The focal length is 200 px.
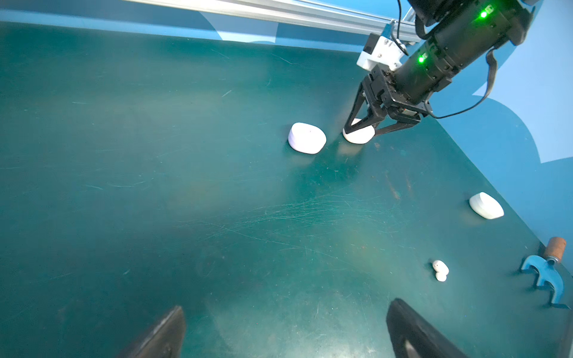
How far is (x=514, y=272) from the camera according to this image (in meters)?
0.376

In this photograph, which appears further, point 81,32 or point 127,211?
point 81,32

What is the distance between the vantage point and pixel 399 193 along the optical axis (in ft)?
1.191

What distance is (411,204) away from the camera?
361 millimetres

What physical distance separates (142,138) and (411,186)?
0.444m

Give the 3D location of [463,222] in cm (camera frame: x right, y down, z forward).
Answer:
(35.2, 4.2, 39.0)

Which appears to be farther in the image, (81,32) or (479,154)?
(479,154)

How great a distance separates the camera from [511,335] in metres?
0.308

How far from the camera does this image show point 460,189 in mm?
438

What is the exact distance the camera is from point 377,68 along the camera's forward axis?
29.2cm

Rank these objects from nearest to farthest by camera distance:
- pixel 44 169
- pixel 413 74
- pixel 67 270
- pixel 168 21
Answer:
pixel 67 270 → pixel 44 169 → pixel 413 74 → pixel 168 21

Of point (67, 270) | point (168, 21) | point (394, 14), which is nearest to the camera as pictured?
point (67, 270)

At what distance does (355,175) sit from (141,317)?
0.327 meters

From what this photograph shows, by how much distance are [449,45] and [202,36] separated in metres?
0.385

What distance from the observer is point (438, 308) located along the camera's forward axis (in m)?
0.283

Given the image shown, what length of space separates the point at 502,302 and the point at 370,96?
382mm

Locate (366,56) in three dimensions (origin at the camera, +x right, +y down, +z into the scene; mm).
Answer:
(139, -216, 328)

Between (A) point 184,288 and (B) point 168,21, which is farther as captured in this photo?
(B) point 168,21

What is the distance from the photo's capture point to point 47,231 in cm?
17.8

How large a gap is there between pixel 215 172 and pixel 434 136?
1.804 feet

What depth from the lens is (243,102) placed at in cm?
33.3

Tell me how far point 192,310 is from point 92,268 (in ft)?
0.310

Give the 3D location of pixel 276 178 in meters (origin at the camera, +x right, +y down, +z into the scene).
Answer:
(-0.008, -0.025, 0.286)
